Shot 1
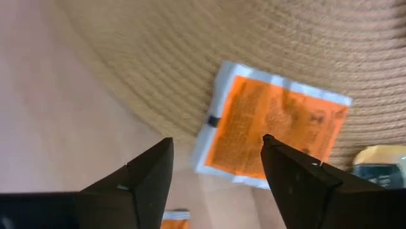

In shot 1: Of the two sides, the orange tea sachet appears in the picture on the right.
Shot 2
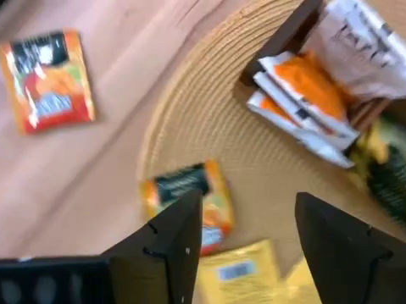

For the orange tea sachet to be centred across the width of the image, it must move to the right.
